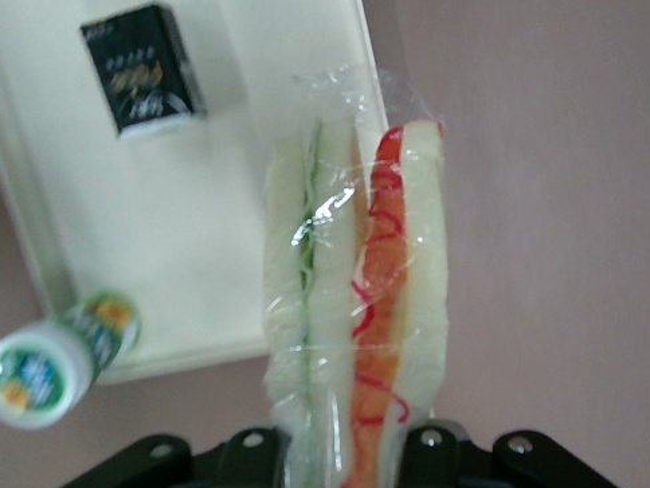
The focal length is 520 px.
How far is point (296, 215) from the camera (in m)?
0.152
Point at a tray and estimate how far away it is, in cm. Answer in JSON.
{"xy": [153, 218], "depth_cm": 36.5}
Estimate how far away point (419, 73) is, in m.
0.345
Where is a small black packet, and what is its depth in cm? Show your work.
Pixel: (136, 47)
Edges: (123, 12), (163, 127)
Size in the image = √((163 − 123)² + (127 − 12)²) = 122 px
True size ≈ 7.4 cm
Distance = focal length × true size ÷ size in the image = 520 × 7.4 ÷ 122 = 31.5 cm
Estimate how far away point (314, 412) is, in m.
0.129
